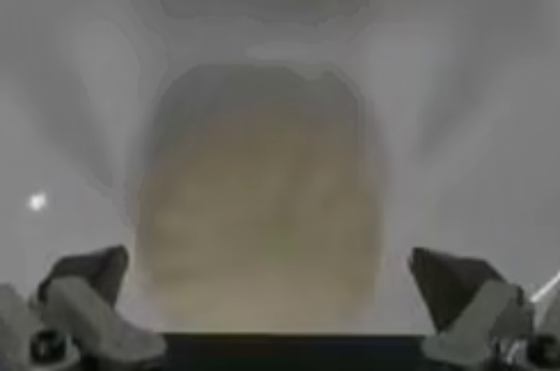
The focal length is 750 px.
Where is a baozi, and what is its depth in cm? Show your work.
Pixel: (255, 198)
Opposite edges: (129, 196), (379, 196)
Apparent size = 379 - 129 = 250 px
Real size ≈ 8.8 cm
Distance = focal length × real size / apparent size = 750 × 8.8 / 250 = 26.4 cm
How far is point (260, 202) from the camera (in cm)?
26.0
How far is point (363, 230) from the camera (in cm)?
26.6
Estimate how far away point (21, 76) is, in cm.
24.7
